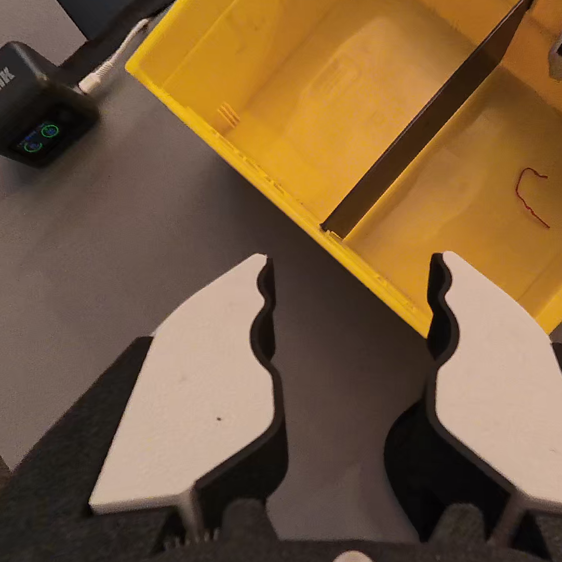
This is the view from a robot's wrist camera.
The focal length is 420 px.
- Can you tell how far the point at (504, 359) is from the camera?
- Somewhere near 8.0 centimetres.
- What's the distance to the point at (308, 477) from the camera position?
- Approximately 32.4 centimetres.
- The point at (511, 301) or the point at (318, 92): which one is nearer the camera?
- Closer: the point at (511, 301)
- Which one is less deep in the scene, the point at (35, 239) or the point at (532, 246)?
- The closer one is the point at (532, 246).
- How far off is the point at (117, 27) from whoever took this picture?
- 39.2 centimetres or so.
- Compute the norm of the vector from the point at (504, 359) to the point at (318, 92).
- roughly 30.6 centimetres
